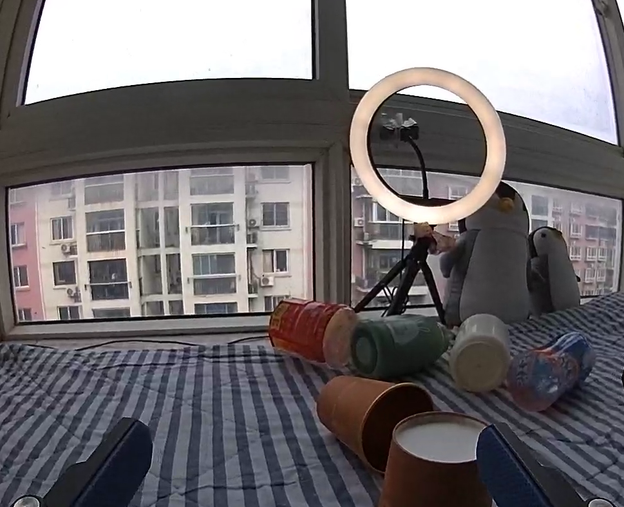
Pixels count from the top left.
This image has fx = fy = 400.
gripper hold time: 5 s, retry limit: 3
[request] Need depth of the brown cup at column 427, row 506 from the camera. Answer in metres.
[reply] 0.141 m
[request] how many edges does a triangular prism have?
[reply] nine
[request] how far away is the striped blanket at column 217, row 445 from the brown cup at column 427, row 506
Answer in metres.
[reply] 0.225 m
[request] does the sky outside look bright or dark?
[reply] bright and washed out
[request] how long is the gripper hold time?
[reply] 5 s
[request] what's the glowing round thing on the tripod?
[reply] a ring light
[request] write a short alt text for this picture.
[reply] cups and bottles lie on a striped cloth by a window, with a ring light and plush penguins behind them.
